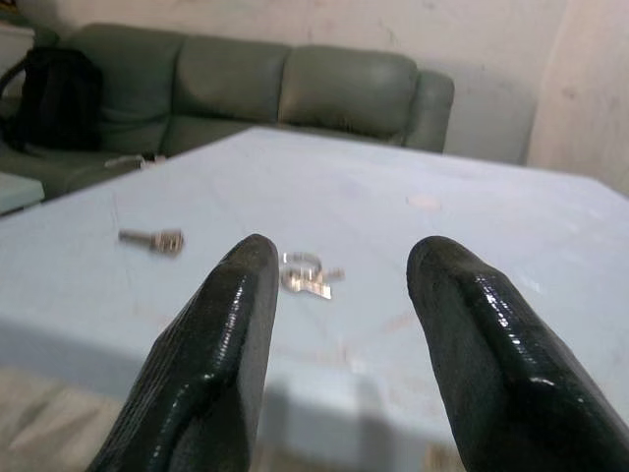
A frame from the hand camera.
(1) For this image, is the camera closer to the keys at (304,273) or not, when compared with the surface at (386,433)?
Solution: no
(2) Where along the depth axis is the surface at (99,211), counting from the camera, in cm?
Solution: 38.7 cm
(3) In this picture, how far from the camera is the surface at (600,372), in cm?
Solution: 24.6 cm
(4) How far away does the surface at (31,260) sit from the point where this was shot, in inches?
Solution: 11.6 in
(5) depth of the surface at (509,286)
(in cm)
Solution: 7.1 cm
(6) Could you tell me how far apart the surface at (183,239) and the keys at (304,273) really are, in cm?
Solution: 10.8 cm
